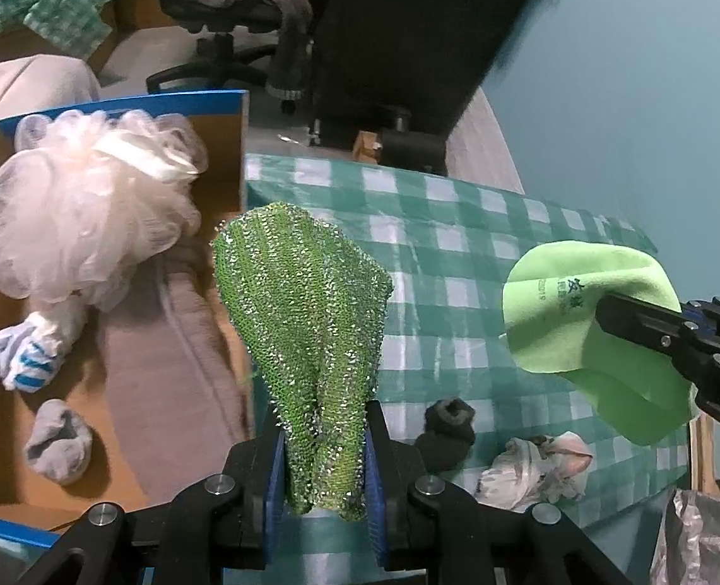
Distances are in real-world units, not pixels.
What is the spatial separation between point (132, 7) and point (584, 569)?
87.86 inches

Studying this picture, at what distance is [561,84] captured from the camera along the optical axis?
0.72 metres

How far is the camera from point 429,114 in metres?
1.18

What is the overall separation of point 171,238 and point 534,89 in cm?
94.7

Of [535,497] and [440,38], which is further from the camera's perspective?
[440,38]

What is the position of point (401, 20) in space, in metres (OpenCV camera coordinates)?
(0.127, -0.721, 0.841)

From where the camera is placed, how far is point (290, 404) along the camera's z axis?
101 millimetres

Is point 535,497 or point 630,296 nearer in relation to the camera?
point 630,296

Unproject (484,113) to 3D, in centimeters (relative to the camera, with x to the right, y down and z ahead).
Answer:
(38.7, -53.9, 104.4)

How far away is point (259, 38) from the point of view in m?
1.45

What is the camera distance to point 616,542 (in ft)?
1.54

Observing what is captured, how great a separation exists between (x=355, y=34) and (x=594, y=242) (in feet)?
2.68

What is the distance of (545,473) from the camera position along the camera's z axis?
275 millimetres

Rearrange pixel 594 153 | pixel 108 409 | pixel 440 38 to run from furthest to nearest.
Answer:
pixel 440 38 → pixel 594 153 → pixel 108 409

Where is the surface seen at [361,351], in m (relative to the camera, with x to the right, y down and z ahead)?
(0.000, 0.017, 0.115)

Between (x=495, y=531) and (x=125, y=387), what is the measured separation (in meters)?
0.24

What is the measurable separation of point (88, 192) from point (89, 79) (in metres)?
1.06

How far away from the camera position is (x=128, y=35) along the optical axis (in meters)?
1.39

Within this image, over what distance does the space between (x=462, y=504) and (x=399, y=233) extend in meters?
0.32

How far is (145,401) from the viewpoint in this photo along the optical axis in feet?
0.70

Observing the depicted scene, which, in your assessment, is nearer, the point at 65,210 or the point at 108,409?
the point at 65,210

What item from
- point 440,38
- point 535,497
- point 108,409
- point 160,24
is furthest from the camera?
point 160,24

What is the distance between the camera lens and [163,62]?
1.34 m
